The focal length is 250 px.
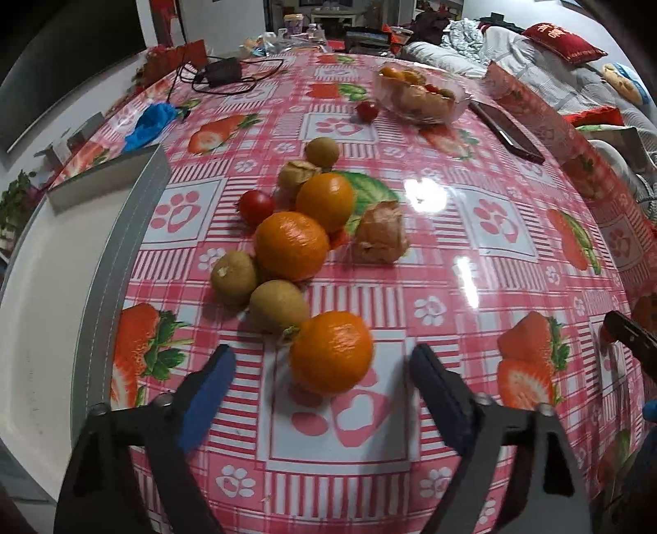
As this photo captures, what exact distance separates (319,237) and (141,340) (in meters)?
0.121

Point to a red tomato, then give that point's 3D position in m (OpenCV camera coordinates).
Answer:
[257, 206], at (-0.039, -0.044, 0.144)

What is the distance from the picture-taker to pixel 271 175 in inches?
7.17

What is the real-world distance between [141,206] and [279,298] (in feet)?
0.443

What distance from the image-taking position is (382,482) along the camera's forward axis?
0.285 feet

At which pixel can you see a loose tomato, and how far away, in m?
(366,110), 0.218 m

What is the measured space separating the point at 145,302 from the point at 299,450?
125 mm

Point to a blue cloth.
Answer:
[152, 123]

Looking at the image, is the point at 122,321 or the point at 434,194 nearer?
the point at 122,321

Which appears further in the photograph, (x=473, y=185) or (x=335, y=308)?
(x=473, y=185)

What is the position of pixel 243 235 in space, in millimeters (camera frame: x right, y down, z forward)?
(-51, -29, 154)

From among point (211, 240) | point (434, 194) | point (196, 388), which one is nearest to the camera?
point (196, 388)

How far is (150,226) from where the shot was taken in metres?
0.161

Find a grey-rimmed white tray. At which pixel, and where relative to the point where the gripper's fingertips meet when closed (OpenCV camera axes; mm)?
(119, 255), offset (-129, -51, -9)

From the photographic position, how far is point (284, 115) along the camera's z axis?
0.236 meters

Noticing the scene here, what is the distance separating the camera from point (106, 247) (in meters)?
0.108

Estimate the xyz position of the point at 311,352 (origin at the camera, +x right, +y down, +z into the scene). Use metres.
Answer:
(-0.004, 0.027, 0.091)

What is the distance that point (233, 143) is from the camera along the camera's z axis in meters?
0.210

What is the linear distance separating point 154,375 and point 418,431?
141 mm

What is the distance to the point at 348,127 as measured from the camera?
222 millimetres

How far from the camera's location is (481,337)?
120mm

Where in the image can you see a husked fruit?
[380, 235]
